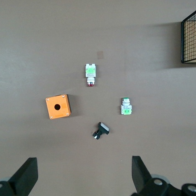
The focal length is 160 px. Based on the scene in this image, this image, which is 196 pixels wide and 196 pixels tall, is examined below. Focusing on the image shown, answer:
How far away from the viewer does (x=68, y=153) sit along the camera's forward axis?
25.42 inches

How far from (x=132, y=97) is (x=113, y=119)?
113 mm

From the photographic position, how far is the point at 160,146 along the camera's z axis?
0.65 m

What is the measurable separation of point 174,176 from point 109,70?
1.696 feet

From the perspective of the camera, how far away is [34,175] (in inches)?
5.65

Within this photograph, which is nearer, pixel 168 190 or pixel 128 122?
pixel 168 190

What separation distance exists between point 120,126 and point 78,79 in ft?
0.82

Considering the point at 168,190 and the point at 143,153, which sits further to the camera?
the point at 143,153

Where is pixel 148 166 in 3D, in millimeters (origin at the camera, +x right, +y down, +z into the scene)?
(210, 283, 657)

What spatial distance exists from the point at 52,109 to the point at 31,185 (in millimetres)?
449

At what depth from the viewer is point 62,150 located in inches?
25.36

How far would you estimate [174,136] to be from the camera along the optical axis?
648 millimetres

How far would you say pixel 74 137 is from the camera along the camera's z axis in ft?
2.10

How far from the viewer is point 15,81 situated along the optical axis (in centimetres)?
61.8

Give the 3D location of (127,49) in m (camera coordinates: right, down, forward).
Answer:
(0.112, -0.187, 0.617)

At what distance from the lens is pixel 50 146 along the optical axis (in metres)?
0.64
